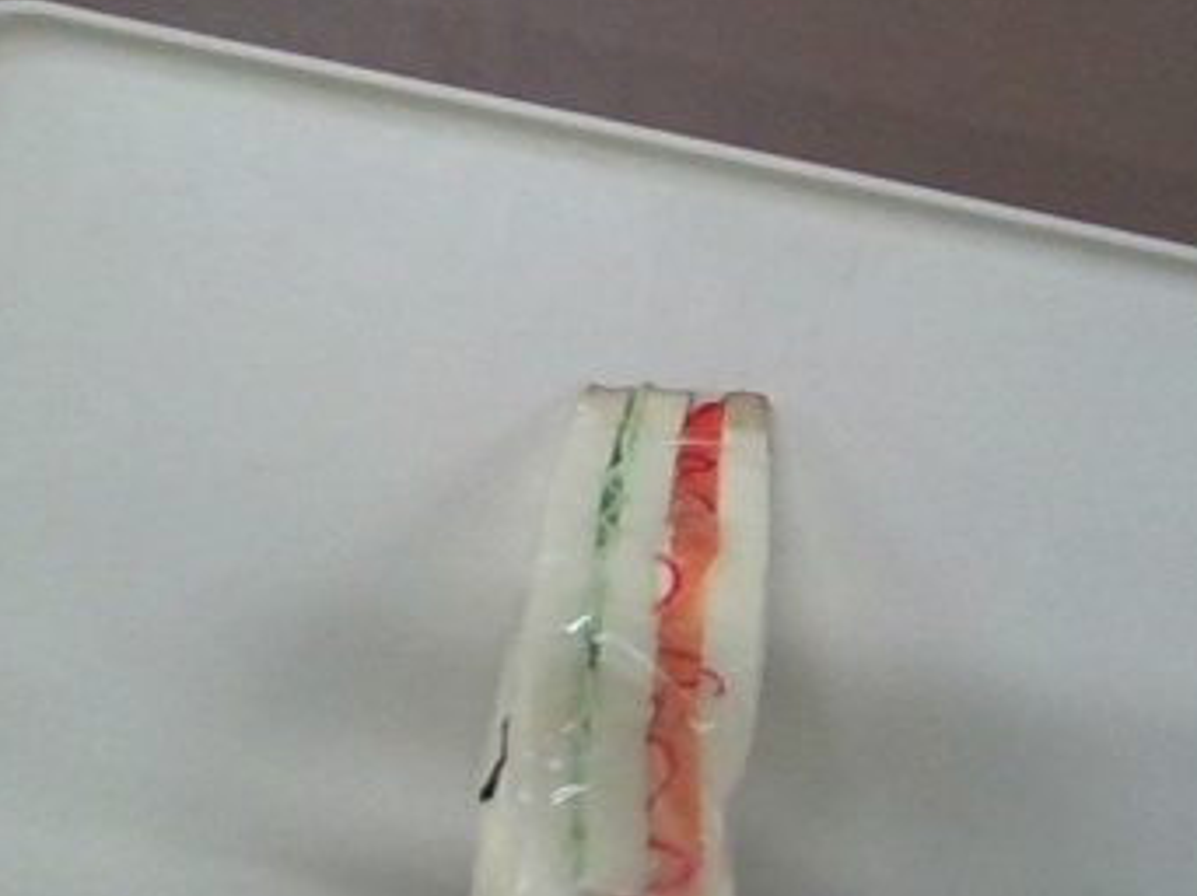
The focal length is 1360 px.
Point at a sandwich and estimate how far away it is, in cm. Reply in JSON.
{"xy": [638, 705], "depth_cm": 29.8}
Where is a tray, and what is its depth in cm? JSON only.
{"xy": [148, 421], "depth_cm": 32.9}
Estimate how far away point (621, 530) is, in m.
0.303
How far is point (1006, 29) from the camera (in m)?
0.324
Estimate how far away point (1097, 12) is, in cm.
32.4
